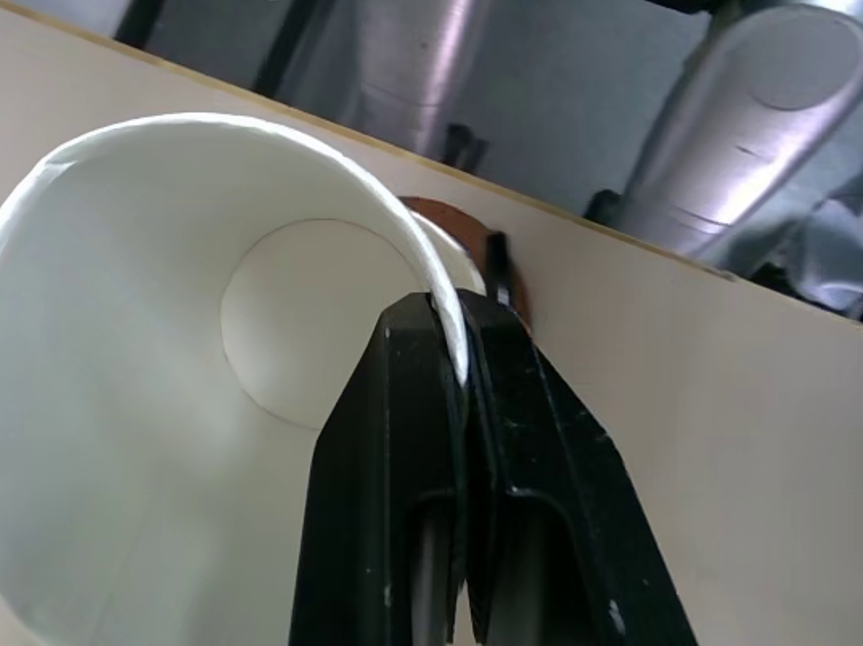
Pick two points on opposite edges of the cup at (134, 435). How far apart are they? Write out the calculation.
Actual size ~ 7.9 cm
Edge pixels: (14, 612), (330, 149)
Size in pixels = sqrt((330 - 14)**2 + (612 - 149)**2) = 561 px
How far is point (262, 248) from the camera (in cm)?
14.7
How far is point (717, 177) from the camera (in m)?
0.417
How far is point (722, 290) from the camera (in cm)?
24.7
